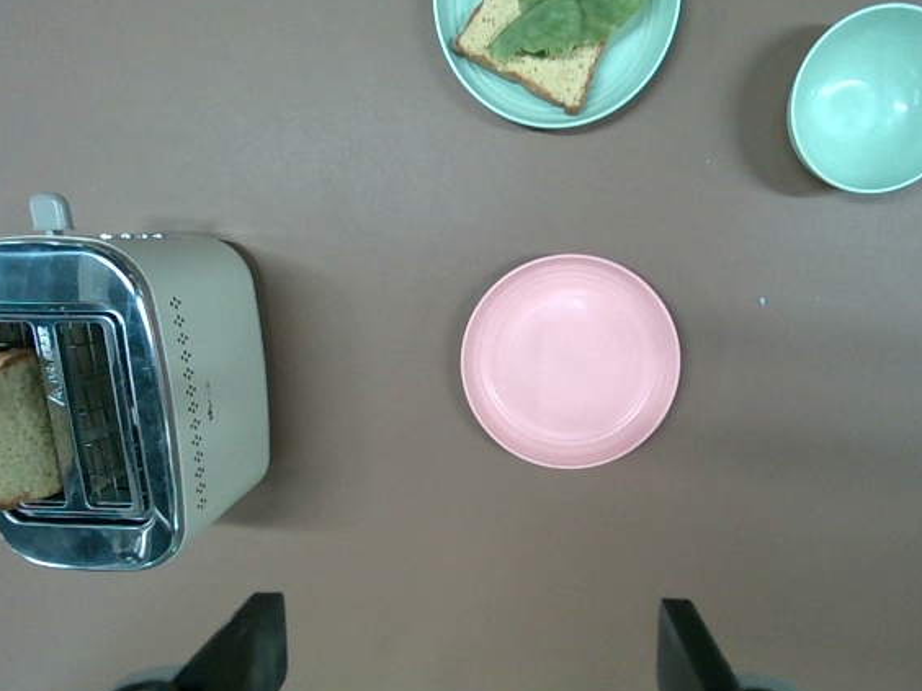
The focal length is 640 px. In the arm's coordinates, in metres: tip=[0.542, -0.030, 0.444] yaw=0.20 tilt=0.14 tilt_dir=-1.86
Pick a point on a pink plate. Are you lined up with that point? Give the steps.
Pink plate: pixel (571, 361)
Spot straight below the gripper: (533, 362)
Error right in the picture ≈ 0.036 m
Error up in the picture ≈ 0.001 m
Picture right, in the arm's axes = (cos(yaw), sin(yaw)) = (cos(0.20), sin(0.20)) = (0.980, 0.199)
Picture up, in the arm's axes = (-sin(yaw), cos(yaw)) = (-0.199, 0.980)
Move = error right * picture right + error up * picture up = 0.036 * (0.980, 0.199) + 0.001 * (-0.199, 0.980) = (0.035, 0.008) m
Target = tip + move = (0.542, -0.030) + (0.035, 0.008) = (0.577, -0.022) m
Distance to move = sqrt(0.035^2 + 0.008^2) = 0.036 m
Lined up (within 0.02 m)? 0.036 >= 0.02, so no
